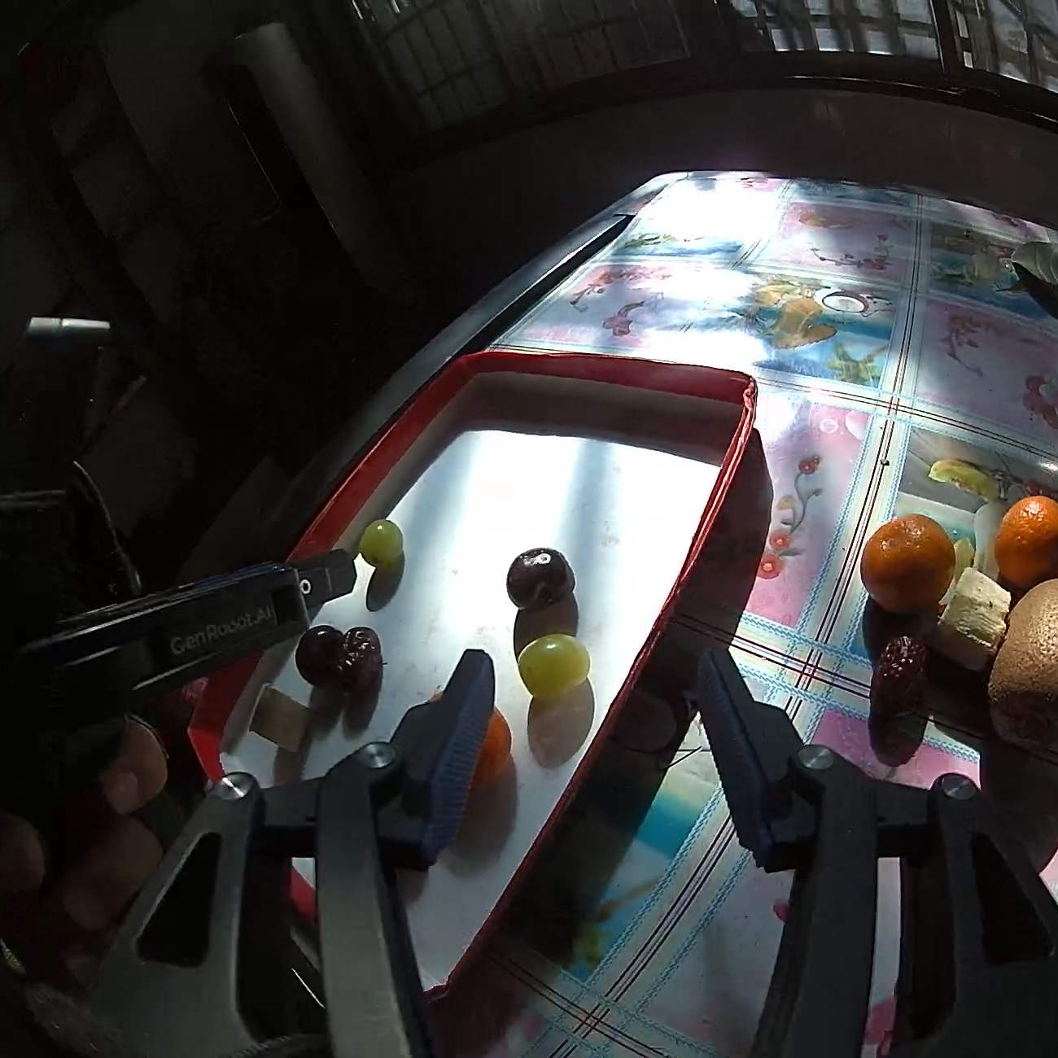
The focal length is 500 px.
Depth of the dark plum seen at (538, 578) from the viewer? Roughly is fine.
It's roughly 0.20 metres from the lens.
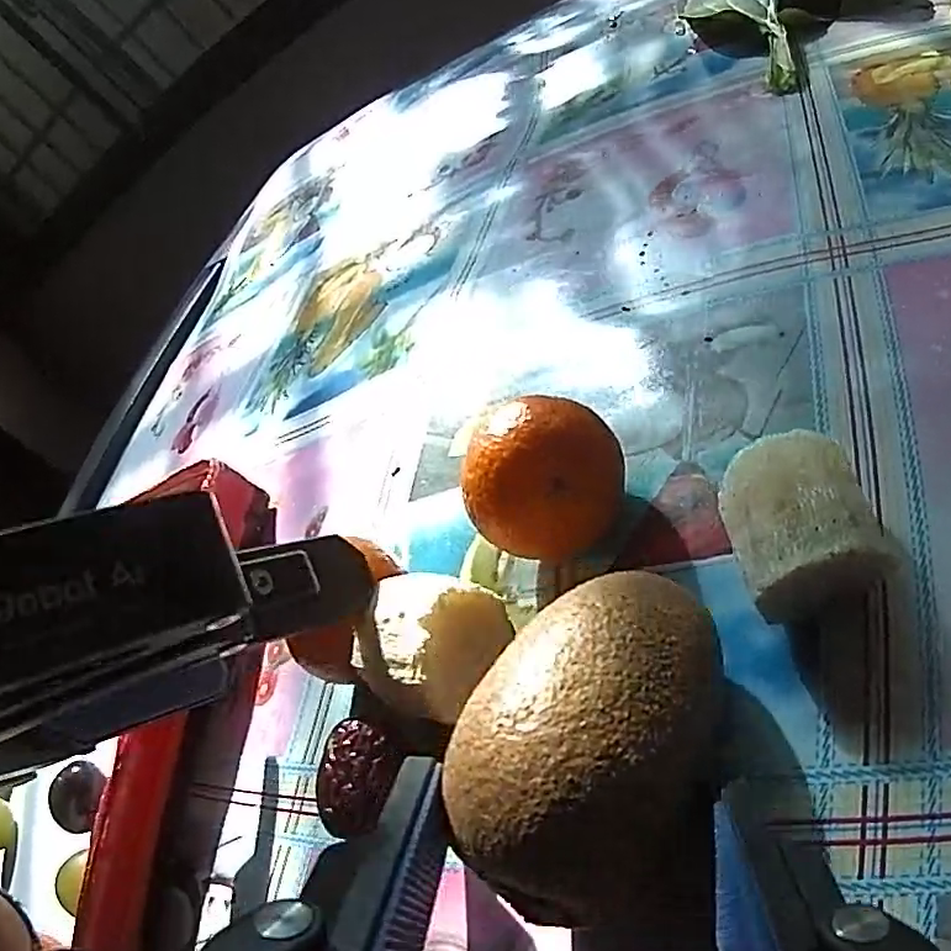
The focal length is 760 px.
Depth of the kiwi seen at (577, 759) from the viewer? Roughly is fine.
It's roughly 0.10 metres from the lens.
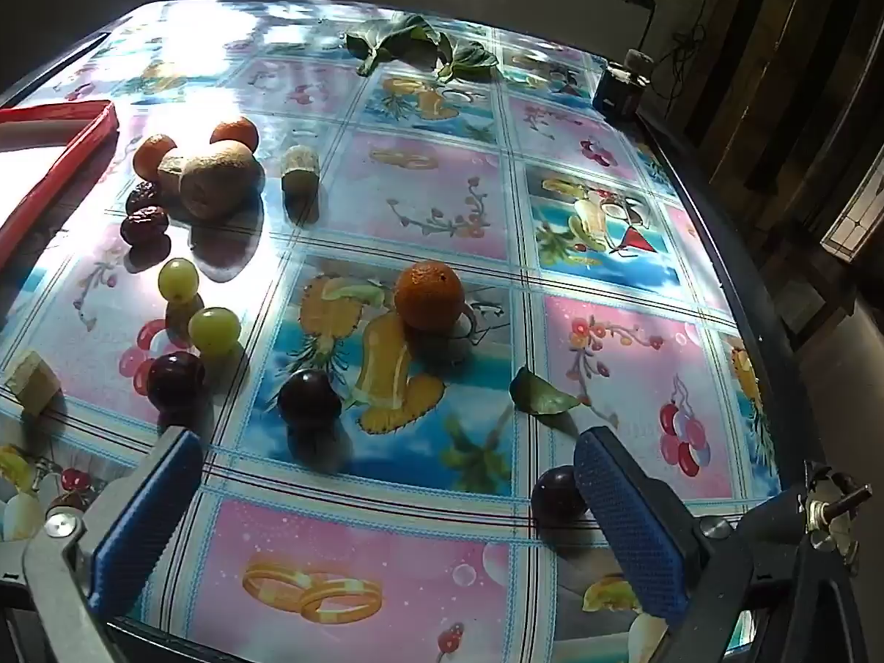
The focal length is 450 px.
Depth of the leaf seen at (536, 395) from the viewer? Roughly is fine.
It's roughly 0.22 metres from the lens.
